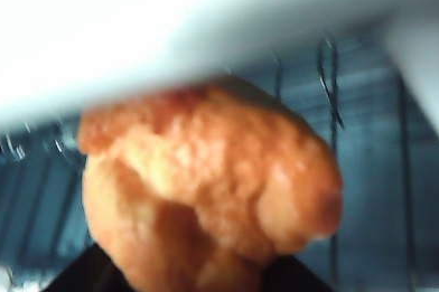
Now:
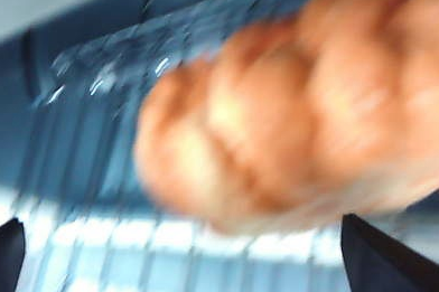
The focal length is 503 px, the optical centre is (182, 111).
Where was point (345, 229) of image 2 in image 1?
on the gripper
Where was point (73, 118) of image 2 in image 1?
[33, 181]
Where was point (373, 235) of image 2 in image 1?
on the gripper
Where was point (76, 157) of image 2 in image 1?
[35, 220]
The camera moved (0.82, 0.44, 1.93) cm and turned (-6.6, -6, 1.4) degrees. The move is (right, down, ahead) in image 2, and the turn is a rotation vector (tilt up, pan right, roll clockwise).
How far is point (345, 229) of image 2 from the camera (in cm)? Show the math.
Same point in image 1: it moves with the camera, so can't triangulate
Depth by eye ≈ 11.7 cm
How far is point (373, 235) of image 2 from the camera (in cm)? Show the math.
Same point in image 1: it moves with the camera, so can't triangulate
Depth by eye ≈ 10.8 cm
